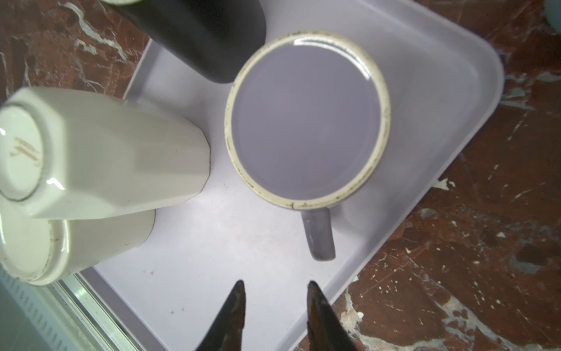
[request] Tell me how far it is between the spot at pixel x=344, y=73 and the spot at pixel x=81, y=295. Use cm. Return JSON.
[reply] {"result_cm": 37.2}
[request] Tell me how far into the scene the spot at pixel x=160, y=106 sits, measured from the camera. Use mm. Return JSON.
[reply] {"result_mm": 206}
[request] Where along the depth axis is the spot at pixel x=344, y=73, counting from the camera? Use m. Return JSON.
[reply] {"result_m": 0.083}
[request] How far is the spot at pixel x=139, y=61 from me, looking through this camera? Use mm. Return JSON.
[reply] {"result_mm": 215}
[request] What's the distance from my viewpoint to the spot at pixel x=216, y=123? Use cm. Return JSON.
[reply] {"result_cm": 19.3}
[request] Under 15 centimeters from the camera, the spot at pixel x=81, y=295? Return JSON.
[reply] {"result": false}
